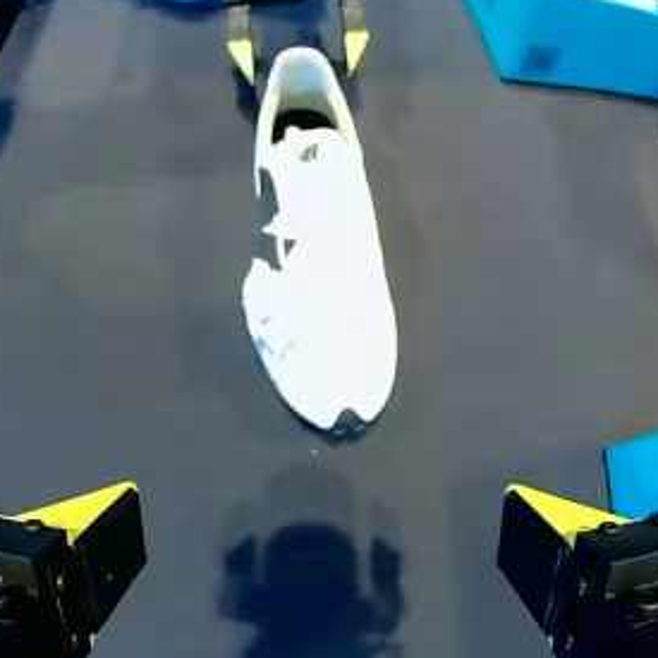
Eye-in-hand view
**Question:** Tell me the width of the white shoe near (319, 307) in the real world. (in millimeters) Answer in a sentence.
**Answer:** The white shoe near (319, 307) measures 92 millimeters across.

**Question:** camera to the white shoe near (319, 307) distance pls
(in millimeters) Answer in a sentence.
**Answer:** The range from the camera to the white shoe near (319, 307) is 329 millimeters.

